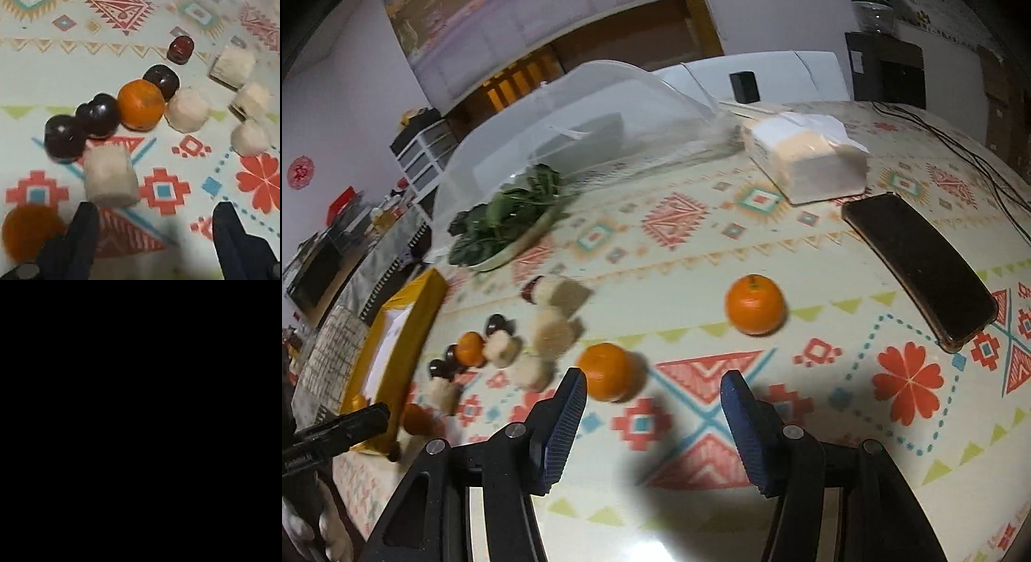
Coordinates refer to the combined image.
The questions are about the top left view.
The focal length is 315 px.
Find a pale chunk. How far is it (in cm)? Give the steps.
Location: (111, 176)
Edge pixels: (84, 179), (135, 173)
Size in the image = √((135 − 84)² + (179 − 173)²) = 51 px
Real size ≈ 2.8 cm
Distance from the camera = focal length × real size / size in the image = 315 × 2.8 / 51 = 17.3 cm
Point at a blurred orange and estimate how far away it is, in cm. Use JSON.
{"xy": [29, 232], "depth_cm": 13.3}
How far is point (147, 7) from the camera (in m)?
0.316
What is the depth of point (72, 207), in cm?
17.5
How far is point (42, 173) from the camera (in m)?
0.180
